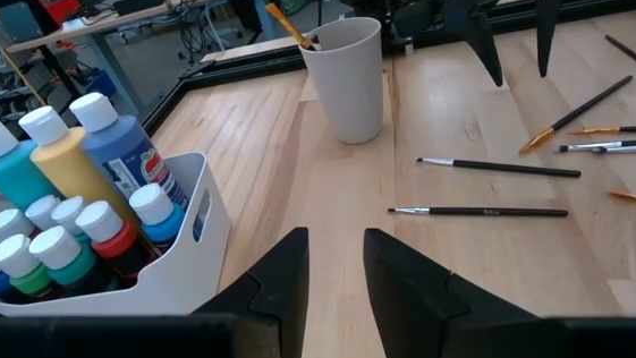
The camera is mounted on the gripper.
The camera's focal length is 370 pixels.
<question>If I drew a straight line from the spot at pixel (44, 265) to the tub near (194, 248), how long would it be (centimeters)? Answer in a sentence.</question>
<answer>Going straight from the spot at pixel (44, 265) to the tub near (194, 248) covers 11.3 cm.</answer>
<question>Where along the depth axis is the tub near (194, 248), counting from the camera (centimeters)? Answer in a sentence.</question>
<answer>The tub near (194, 248) lies at roughly 28.6 cm from the camera.</answer>
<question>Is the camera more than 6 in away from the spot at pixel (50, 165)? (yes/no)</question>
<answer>Yes.</answer>
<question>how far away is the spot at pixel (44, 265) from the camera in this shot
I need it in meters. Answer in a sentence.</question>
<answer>The camera is separated from the spot at pixel (44, 265) by 0.270 m.</answer>
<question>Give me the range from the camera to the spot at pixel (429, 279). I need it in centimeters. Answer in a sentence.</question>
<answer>The spot at pixel (429, 279) appears at a camera distance of 7.2 cm.</answer>
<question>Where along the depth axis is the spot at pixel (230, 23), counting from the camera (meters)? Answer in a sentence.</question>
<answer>The depth of the spot at pixel (230, 23) is 3.607 m.</answer>
